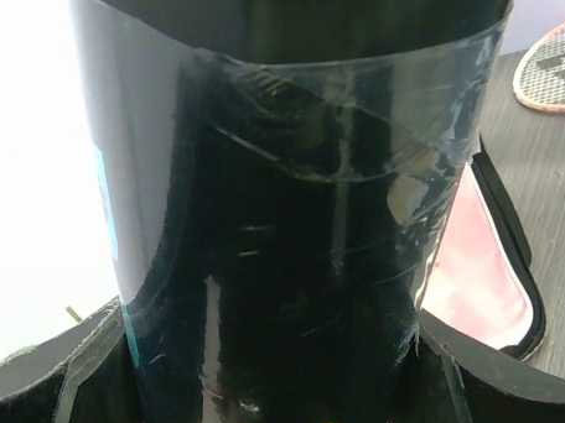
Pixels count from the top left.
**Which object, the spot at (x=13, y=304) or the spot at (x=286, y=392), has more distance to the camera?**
The spot at (x=13, y=304)

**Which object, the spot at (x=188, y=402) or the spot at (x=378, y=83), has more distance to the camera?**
The spot at (x=188, y=402)

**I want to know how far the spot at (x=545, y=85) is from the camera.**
639 mm

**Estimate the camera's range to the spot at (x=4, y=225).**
652 mm

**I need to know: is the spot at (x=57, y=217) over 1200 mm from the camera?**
No

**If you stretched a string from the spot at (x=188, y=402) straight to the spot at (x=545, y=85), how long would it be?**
683 mm

